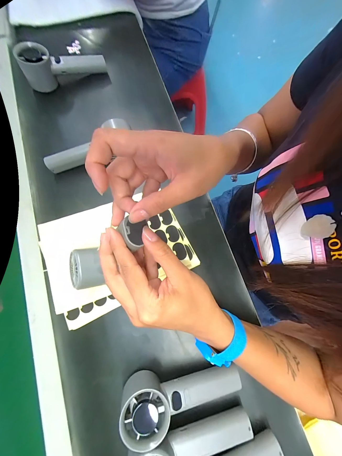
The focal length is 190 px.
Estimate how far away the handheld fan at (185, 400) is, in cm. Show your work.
Opposite edges: (123, 444), (235, 367)
Actual span ≈ 18.0 cm
Apparent span = sqrt((235 - 123)^2 + (444 - 367)^2) = 136 px
Distance = focal length * actual span / apparent span = 190 * 18.0 / 136 = 25.1 cm
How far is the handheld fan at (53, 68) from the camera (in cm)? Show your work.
Opposite edges: (12, 53), (107, 71)
Actual span ≈ 18.9 cm
Apparent span = sqrt((107 - 12)^2 + (71 - 53)^2) = 97 px
Distance = focal length * actual span / apparent span = 190 * 18.9 / 97 = 37.0 cm
